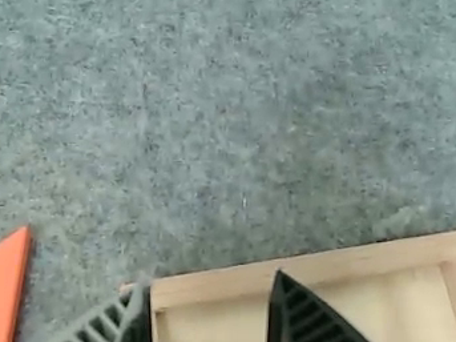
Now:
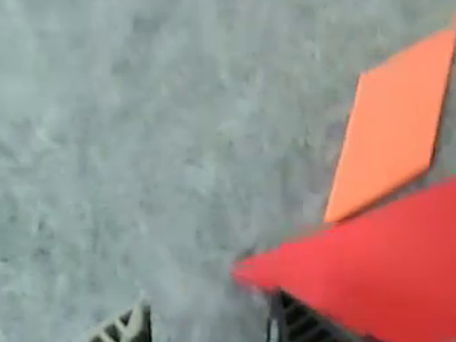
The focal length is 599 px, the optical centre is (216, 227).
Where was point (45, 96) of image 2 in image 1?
out of view
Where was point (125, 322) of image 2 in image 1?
on the gripper
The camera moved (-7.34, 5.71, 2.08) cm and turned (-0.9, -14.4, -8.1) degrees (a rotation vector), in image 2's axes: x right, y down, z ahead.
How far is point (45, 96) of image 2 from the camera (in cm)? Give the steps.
In image 1: out of view, so can't triangulate
Depth ≈ 19.5 cm
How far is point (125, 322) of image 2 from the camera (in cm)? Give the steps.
In image 1: it moves with the camera, so can't triangulate
Depth ≈ 11.8 cm
